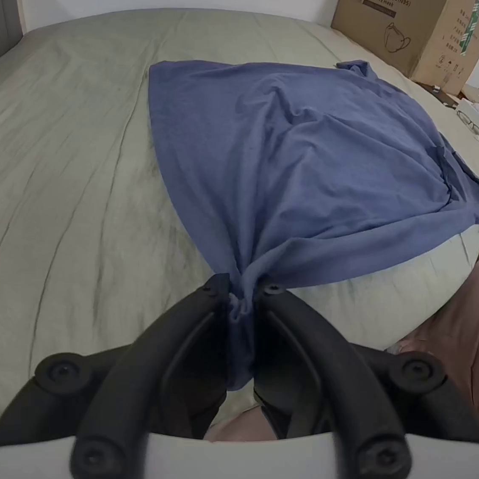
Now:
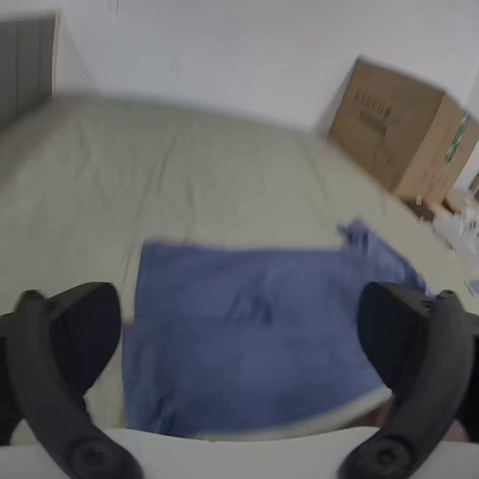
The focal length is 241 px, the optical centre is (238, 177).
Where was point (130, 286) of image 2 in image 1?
[128, 168]
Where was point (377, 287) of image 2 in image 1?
on the gripper
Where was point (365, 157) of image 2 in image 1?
[375, 44]
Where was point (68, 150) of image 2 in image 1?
[44, 64]
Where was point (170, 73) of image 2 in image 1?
out of view
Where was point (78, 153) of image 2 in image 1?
[55, 64]
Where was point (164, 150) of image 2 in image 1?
[154, 42]
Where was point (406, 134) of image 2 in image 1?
[418, 16]
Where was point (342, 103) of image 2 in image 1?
out of view
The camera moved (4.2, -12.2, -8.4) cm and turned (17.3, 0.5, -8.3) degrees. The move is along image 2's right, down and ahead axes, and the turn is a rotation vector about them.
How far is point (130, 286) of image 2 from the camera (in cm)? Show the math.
Match in image 1: (128, 168)
Lens distortion: too large to triangulate
Depth by eye ≈ 32.6 cm
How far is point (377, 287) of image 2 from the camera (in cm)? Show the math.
Match in image 1: it moves with the camera, so can't triangulate
Depth by eye ≈ 8.0 cm
